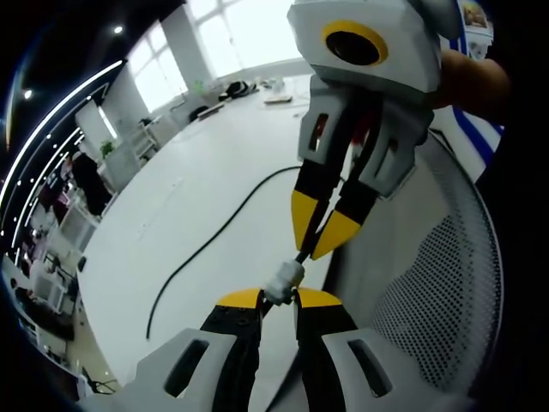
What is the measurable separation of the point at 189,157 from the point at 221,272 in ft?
2.046

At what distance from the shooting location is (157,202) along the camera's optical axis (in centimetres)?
58.2

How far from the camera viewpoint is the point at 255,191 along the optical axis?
47.3 cm

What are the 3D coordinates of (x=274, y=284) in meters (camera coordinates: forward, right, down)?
(0.108, -0.002, 0.049)

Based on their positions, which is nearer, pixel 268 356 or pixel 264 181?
pixel 268 356

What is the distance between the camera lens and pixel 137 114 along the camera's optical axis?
3.049 meters

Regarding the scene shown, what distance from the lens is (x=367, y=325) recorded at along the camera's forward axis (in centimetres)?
21.2

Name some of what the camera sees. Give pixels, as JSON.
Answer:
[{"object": "black cable", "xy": [302, 256]}, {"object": "white cable gland", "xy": [284, 279]}]

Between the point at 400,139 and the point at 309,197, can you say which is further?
the point at 309,197

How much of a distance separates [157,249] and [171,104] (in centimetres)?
353.7

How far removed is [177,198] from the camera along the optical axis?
1.828 feet

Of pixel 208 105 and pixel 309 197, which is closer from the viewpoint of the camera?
pixel 309 197

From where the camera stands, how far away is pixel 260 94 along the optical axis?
1.193 m

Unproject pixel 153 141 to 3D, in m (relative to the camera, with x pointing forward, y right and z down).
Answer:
(2.552, -2.244, -1.188)

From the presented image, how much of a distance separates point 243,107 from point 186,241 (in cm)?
96.7

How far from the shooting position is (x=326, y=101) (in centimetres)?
10.3

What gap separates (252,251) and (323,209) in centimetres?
26.0

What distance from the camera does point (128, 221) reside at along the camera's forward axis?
572mm
